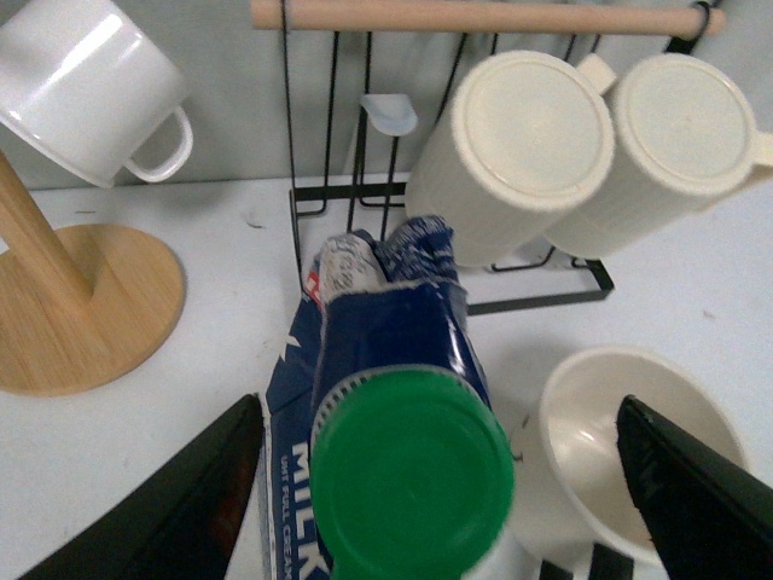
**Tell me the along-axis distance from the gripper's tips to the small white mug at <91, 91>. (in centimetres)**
13.4 cm.

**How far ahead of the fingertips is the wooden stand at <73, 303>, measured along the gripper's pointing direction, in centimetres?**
Something like 16.1 cm.

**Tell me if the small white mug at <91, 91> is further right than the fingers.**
No

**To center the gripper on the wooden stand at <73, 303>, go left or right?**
I'd say left.

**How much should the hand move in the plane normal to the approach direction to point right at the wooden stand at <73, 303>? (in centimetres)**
Aligning the claw with the wooden stand at <73, 303> in the gripper's own frame takes 19.0 cm to the left and 7.3 cm down.

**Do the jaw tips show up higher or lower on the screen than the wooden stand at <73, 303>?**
In the photo, the jaw tips appear lower than the wooden stand at <73, 303>.

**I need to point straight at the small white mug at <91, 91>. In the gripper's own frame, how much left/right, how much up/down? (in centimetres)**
Shift 12.9 cm to the left and 4.5 cm up.

